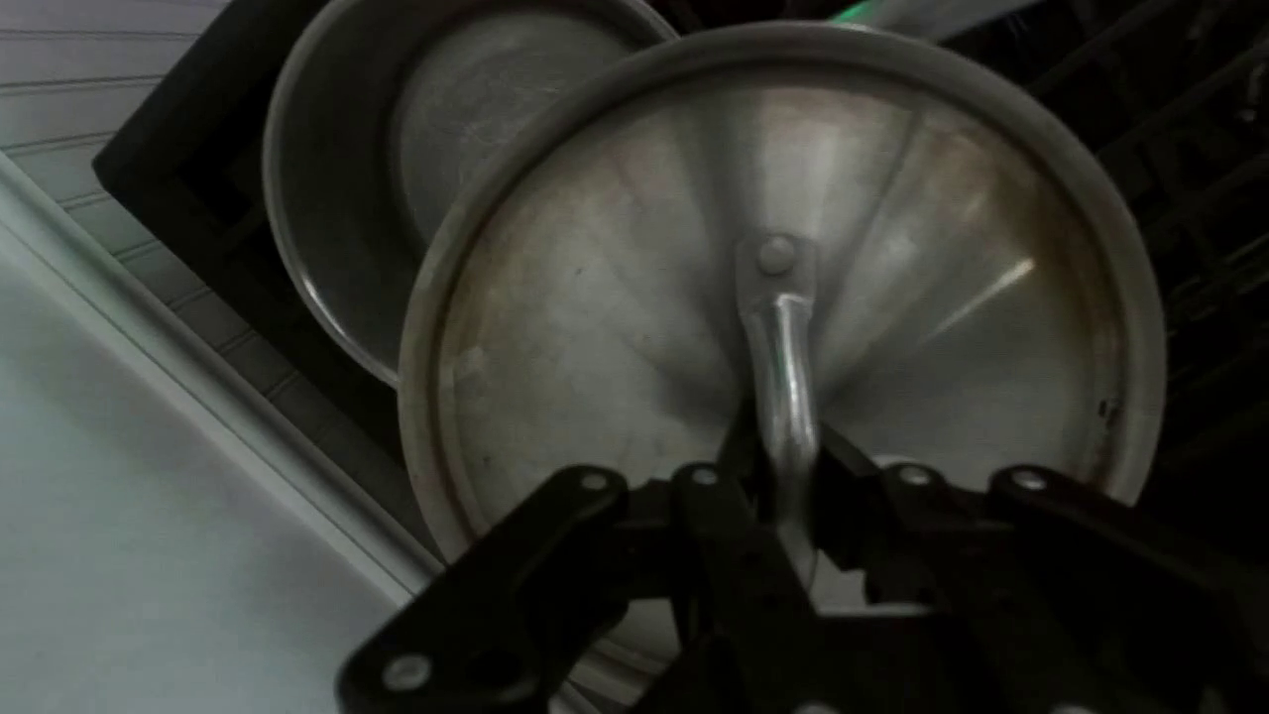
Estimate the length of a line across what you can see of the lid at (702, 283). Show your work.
True span: about 18.0 cm
Edges: (409, 309), (1141, 245)
Span in the image = sqrt((1141 - 409)^2 + (309 - 245)^2) = 735 px
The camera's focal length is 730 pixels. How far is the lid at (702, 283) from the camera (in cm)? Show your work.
Depth = focal length * true span / span in the image = 730 * 18.0 / 735 = 17.9 cm
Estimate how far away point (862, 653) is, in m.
0.088
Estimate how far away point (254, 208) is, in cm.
40.5
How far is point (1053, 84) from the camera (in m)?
0.357
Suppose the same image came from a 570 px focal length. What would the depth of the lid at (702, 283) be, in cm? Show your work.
Depth = focal length * true span / span in the image = 570 * 18.0 / 735 = 14.0 cm
